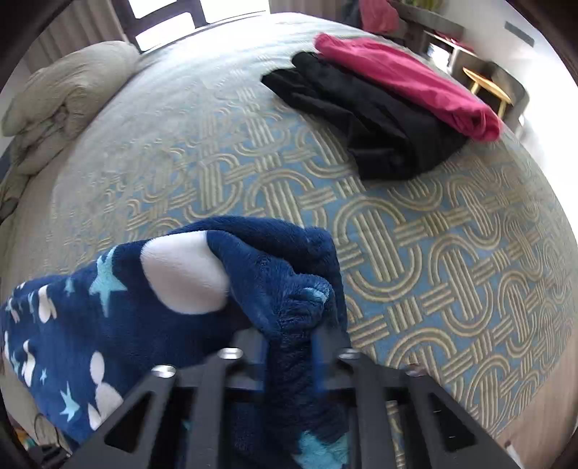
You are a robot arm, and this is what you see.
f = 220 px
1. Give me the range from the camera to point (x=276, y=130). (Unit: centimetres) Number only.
22.3
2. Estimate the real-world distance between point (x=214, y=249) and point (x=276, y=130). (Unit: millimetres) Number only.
172
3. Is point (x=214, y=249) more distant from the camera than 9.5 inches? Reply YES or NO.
NO
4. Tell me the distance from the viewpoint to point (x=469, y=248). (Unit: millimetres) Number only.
149
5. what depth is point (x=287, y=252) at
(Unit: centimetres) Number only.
12.4
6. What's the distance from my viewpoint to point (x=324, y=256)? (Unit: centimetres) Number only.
12.7
